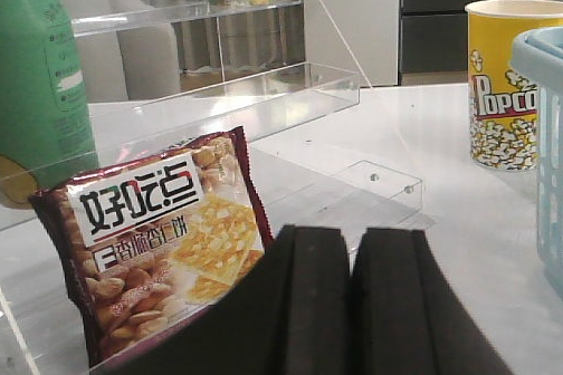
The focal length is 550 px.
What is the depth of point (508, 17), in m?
0.547
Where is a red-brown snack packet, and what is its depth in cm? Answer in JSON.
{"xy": [155, 233], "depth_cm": 34.8}
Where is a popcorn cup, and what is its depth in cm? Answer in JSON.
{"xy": [503, 97], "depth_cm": 58.7}
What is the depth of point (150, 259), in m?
0.345
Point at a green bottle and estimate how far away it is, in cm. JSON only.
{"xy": [44, 133], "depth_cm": 33.6}
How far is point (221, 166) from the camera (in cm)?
38.4
